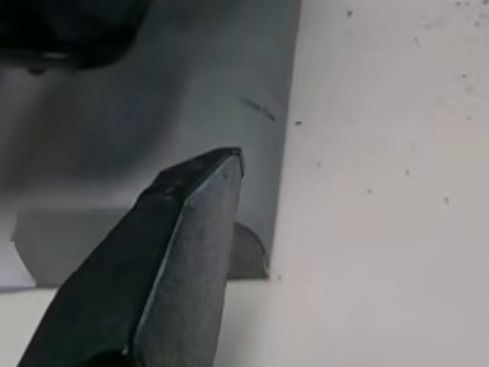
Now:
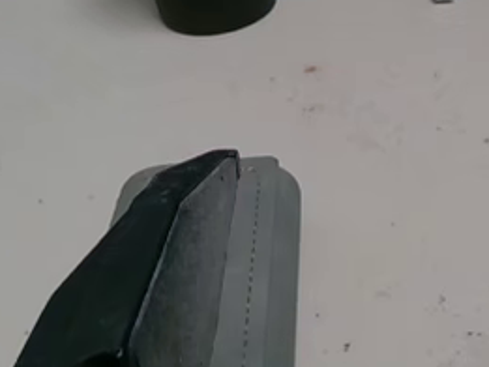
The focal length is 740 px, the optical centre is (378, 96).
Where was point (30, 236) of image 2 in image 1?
out of view
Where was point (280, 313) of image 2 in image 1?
out of view
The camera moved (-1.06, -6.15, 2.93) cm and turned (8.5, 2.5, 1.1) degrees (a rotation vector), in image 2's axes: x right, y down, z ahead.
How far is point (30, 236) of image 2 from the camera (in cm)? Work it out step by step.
In image 1: out of view, so can't triangulate
Depth by eye ≈ 25.5 cm
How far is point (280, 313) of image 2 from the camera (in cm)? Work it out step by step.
In image 1: out of view, so can't triangulate
Depth by eye ≈ 19.7 cm
